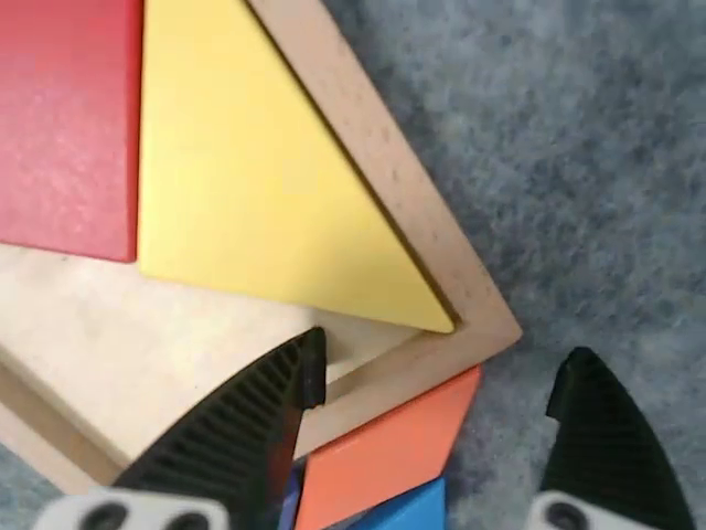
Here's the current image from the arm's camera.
> Depth-wise, which is further back, the surface at x=296, y=464 or the surface at x=474, y=165?
The more distant is the surface at x=296, y=464.
> distance camera the surface at x=618, y=465
[cm]
I'd estimate 8.3 centimetres.
> Range to the surface at x=549, y=229, in cm?
Roughly 11.0 centimetres.
> I need to know which of the surface at x=83, y=105 and the surface at x=332, y=435 is farther from the camera.
the surface at x=332, y=435
> Is it more than 4.6 centimetres from the camera to the surface at x=59, y=207? (Y/N)
Y
> Between the surface at x=549, y=229 and the surface at x=474, y=165, how far is it, in cm?
Looks like 2.3 centimetres.
